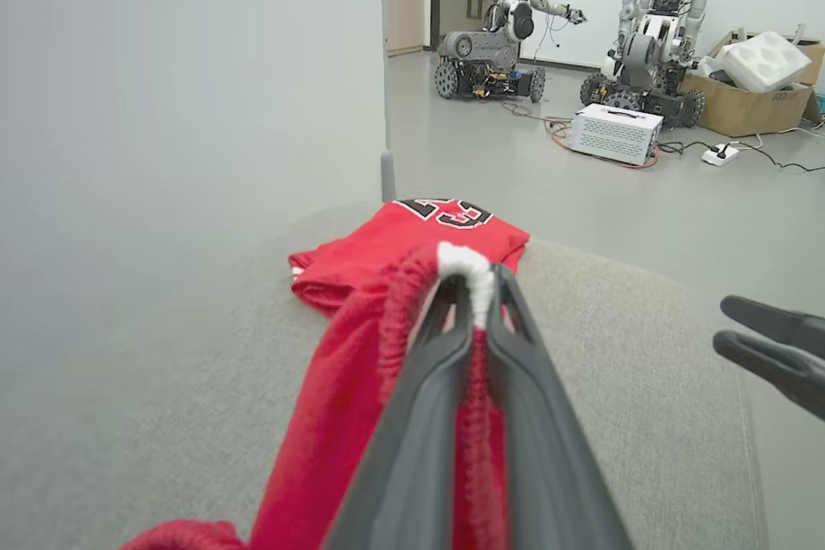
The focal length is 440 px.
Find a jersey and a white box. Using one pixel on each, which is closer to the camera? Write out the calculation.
Jersey: pixel (413, 222), depth ≈ 45.5 cm
White box: pixel (613, 131), depth ≈ 172.0 cm
Compare the depths: 45.5 < 172.0
Closer to the camera: jersey
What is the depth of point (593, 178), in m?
1.689
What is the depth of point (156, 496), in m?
0.233
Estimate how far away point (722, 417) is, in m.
0.333
